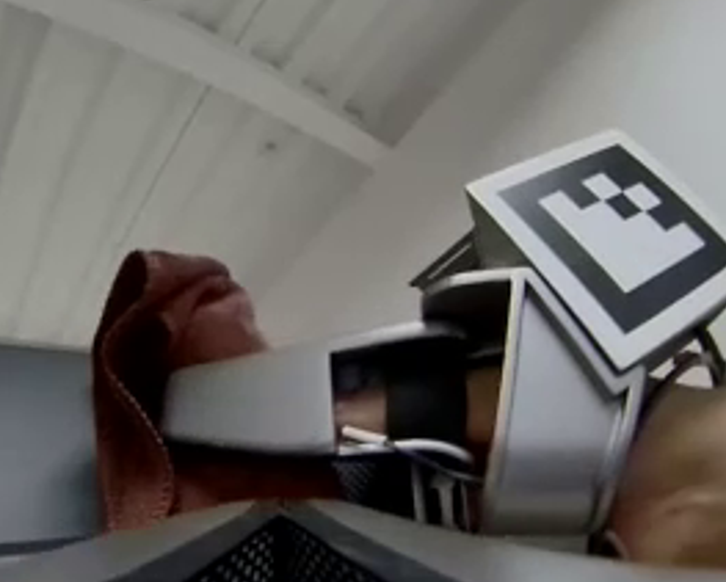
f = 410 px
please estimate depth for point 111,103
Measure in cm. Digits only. 110.3
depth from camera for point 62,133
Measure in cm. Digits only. 107.5
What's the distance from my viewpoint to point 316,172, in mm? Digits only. 1802
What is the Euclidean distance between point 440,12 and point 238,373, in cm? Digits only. 173.6
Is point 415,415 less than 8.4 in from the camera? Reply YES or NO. YES
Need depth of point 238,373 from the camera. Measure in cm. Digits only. 13.2
